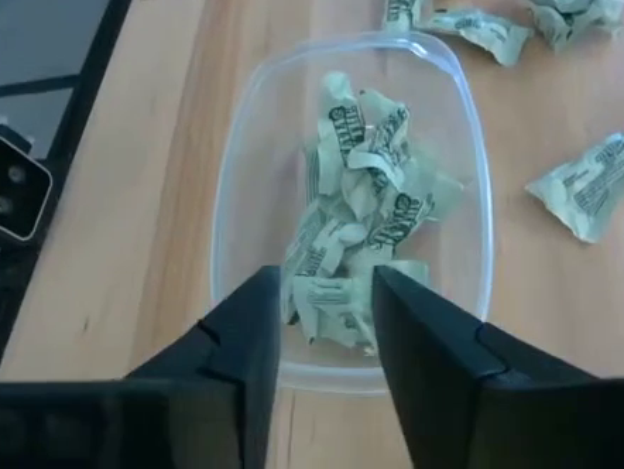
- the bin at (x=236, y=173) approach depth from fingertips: 5.4 in.
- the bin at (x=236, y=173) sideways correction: 1.6 in to the left.
